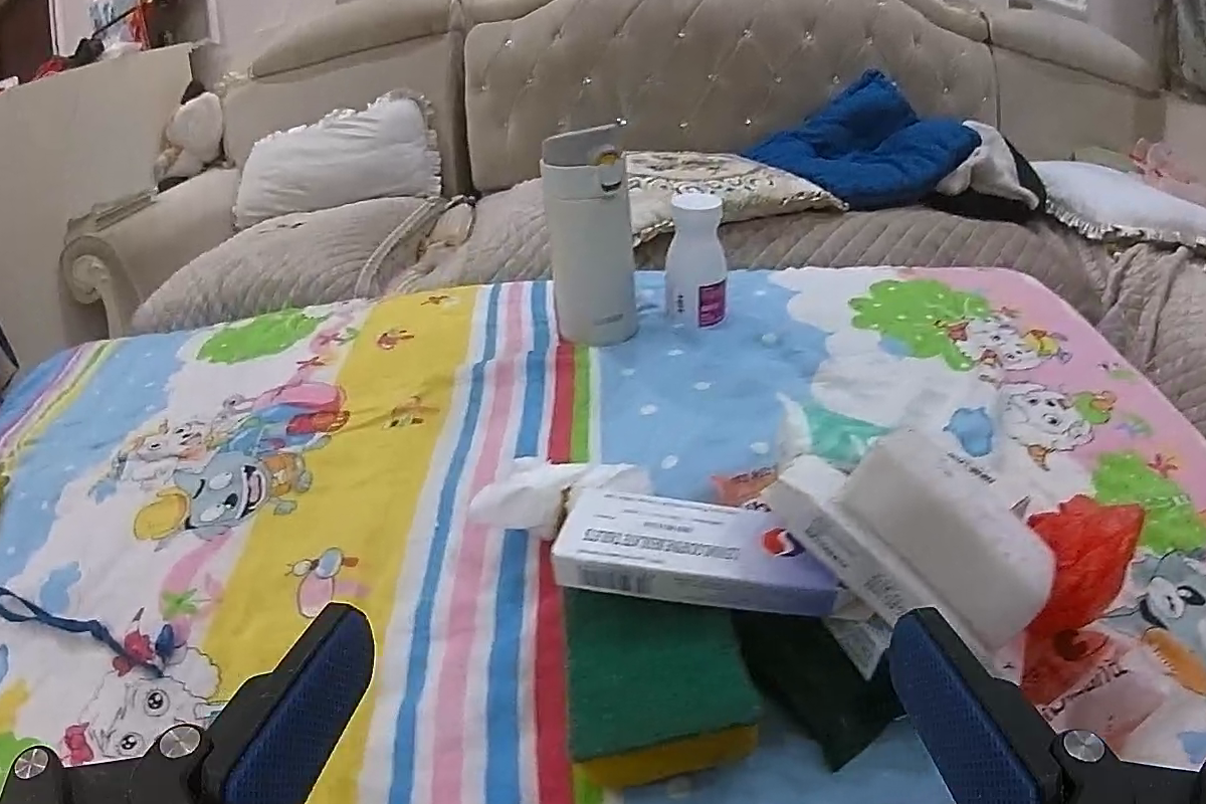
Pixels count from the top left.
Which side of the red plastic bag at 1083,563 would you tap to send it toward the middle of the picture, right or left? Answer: right
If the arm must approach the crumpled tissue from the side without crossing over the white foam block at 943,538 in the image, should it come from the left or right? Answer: left
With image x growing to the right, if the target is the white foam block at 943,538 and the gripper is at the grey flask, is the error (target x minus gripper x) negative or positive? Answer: positive
